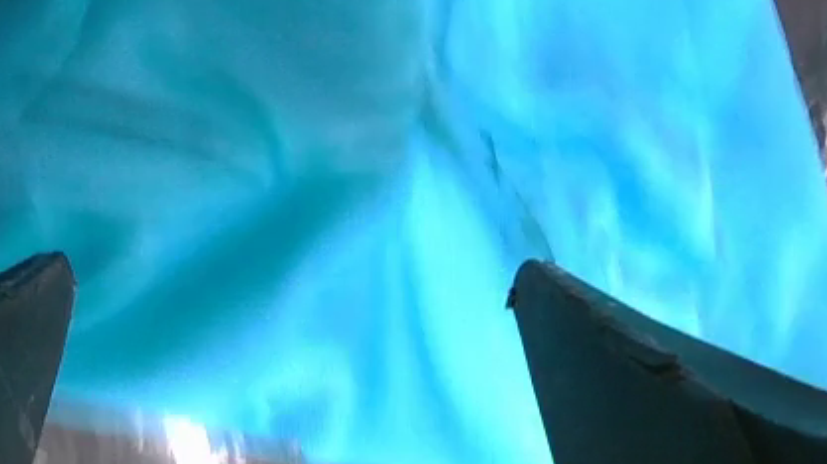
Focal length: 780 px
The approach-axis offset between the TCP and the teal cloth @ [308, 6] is 0.06 meters.
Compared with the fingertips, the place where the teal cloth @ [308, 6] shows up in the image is higher.
